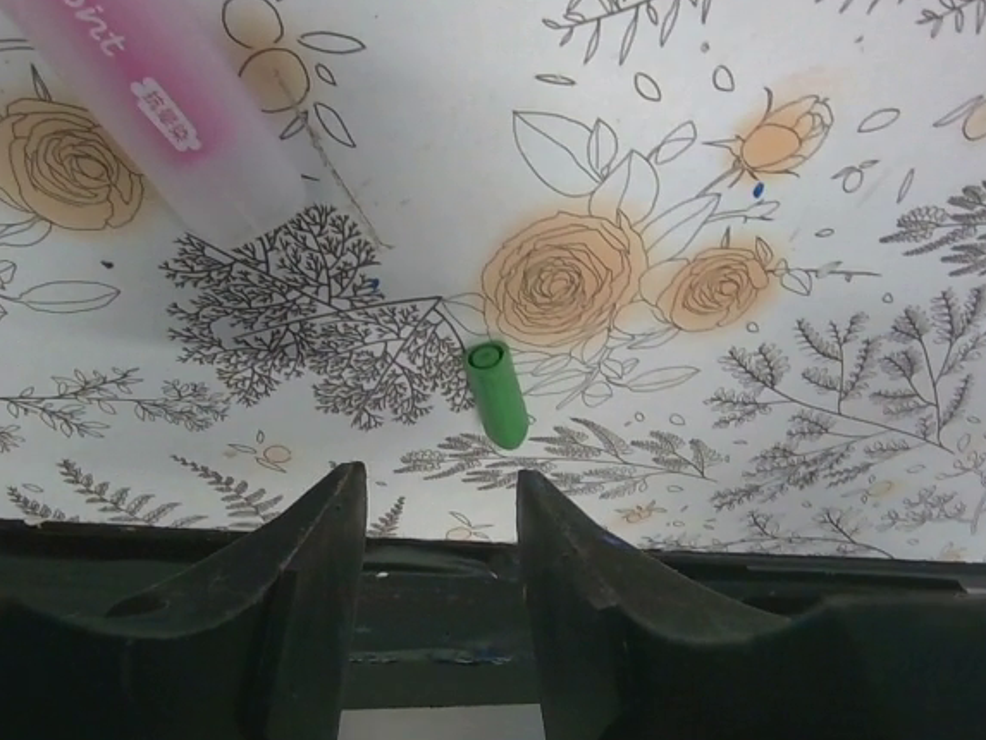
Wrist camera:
<question>How far apart sideways are the gripper tips and the green cap, and in what direction? Give it in m.</question>
<answer>right: 0.014 metres</answer>
<question>How far does the hand have to reach forward to get level with the green cap?
Options: 0.070 metres | 0.007 metres | 0.033 metres | 0.015 metres</question>
<answer>0.033 metres</answer>
